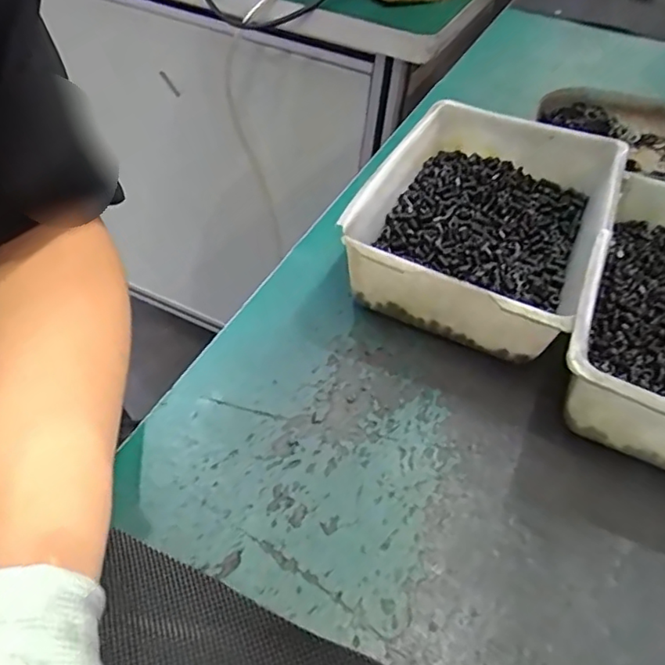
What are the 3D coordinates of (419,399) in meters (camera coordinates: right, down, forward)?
(0.045, 0.035, 0.307)

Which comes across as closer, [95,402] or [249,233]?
[95,402]

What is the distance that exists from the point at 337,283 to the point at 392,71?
0.43 metres

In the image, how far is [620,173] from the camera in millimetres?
364

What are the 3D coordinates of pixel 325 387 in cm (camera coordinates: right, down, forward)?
(-0.4, 2.9, 31.0)

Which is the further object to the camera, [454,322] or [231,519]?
[454,322]

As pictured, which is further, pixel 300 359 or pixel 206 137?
pixel 206 137

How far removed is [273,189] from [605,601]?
726 mm

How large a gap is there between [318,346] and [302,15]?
508 millimetres

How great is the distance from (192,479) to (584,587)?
0.17 m

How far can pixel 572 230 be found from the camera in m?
0.40

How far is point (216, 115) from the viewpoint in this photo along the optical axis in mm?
811

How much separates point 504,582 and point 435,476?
0.05 m

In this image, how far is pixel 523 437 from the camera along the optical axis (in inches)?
11.68

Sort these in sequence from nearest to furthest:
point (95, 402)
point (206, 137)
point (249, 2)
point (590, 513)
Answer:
point (95, 402)
point (590, 513)
point (249, 2)
point (206, 137)

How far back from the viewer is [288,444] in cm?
28.6

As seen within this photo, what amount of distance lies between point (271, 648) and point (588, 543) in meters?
0.14

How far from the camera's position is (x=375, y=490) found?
0.891ft

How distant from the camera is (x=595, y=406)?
0.26 m

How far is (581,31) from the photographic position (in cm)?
68.0

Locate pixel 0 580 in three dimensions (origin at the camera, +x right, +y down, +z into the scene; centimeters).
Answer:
(-9.0, 6.7, 15.9)

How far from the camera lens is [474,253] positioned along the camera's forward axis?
35.9 cm

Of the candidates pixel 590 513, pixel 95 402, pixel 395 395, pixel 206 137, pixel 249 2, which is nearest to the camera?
pixel 95 402
